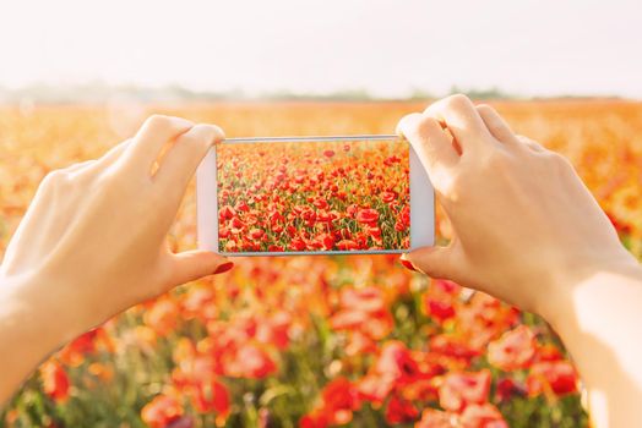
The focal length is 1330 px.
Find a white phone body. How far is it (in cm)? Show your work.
Pixel: (414, 188)
Opposite edges: (196, 196), (434, 201)
Span in pixels = √((434 - 196)² + (201 - 196)²) = 238 px
Real span ≈ 14.1 cm
Distance from the camera = focal length · real span / span in pixels = 1330 · 14.1 / 238 = 78.8 cm
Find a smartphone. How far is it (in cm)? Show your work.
Pixel: (314, 196)
Opposite edges: (199, 196), (431, 196)
Span in pixels = 431 - 199 = 232 px
Real span ≈ 13.8 cm
Distance from the camera = focal length · real span / span in pixels = 1330 · 13.8 / 232 = 79.1 cm
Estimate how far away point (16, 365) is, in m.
0.656
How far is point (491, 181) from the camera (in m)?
0.688
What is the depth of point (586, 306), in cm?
65.1
